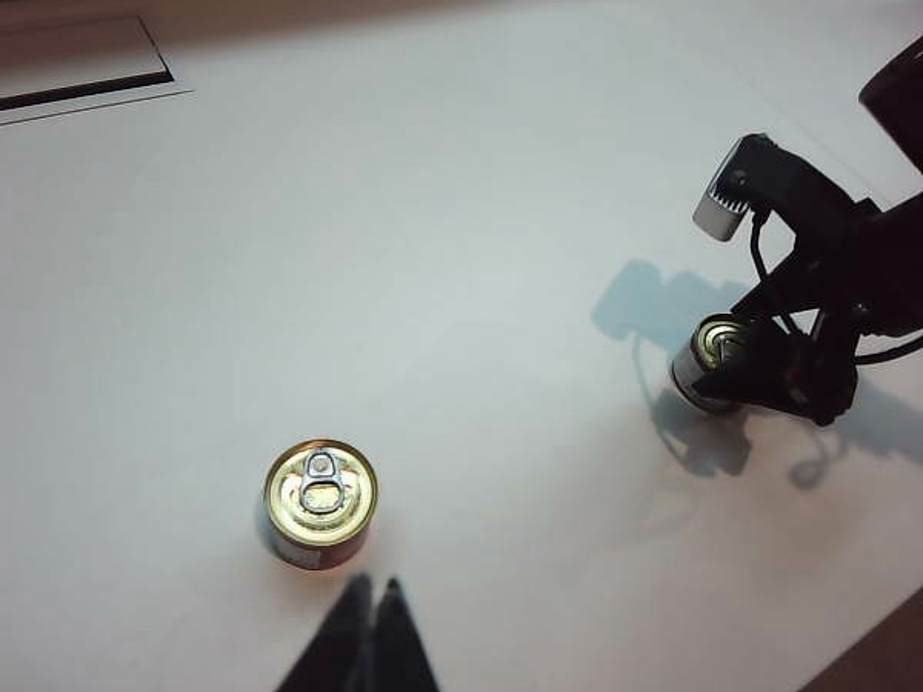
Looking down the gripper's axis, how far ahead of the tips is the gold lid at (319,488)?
Something like 7.1 inches.

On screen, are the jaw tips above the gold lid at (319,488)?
No.

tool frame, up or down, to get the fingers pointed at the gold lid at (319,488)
The gripper should go down.

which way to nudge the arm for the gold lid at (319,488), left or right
It's left for the gold lid at (319,488).

